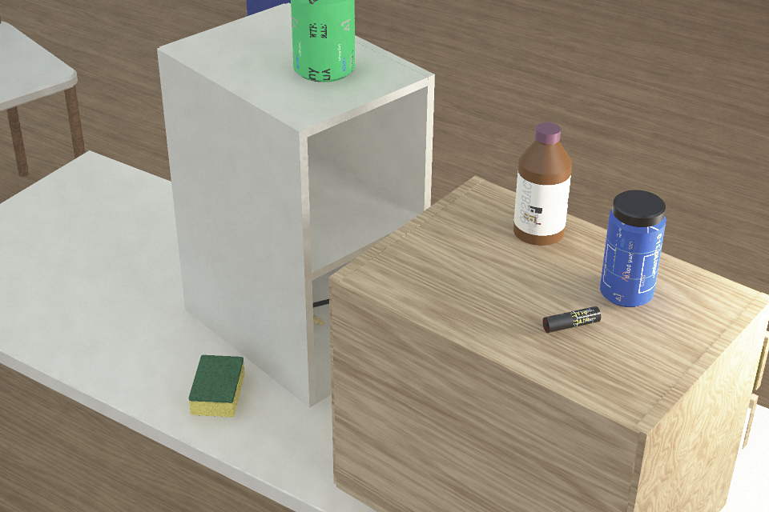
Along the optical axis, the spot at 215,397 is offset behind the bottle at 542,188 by 0.9 feet.
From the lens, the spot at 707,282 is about 4.9 feet away.
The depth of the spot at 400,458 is 5.2 feet.
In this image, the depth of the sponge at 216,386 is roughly 5.9 feet.
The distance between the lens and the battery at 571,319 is 4.6 feet.
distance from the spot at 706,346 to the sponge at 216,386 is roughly 2.4 feet
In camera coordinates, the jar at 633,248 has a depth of 4.6 feet.
